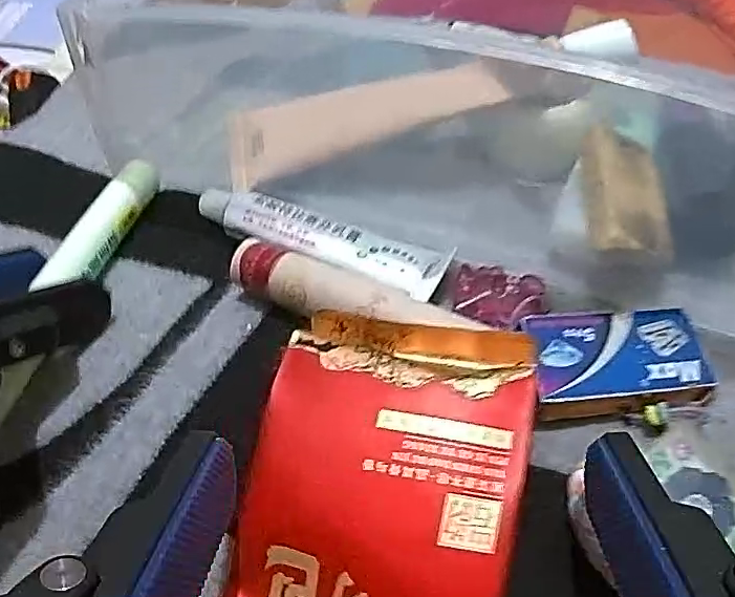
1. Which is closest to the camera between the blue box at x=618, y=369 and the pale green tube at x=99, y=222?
blue box
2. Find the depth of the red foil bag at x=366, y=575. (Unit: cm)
11.3
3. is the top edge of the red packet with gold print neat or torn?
It's torn and ragged along the top edge.
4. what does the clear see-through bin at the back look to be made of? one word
plastic
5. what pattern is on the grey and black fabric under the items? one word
stripes
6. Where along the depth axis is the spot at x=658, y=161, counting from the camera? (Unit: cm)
13.5
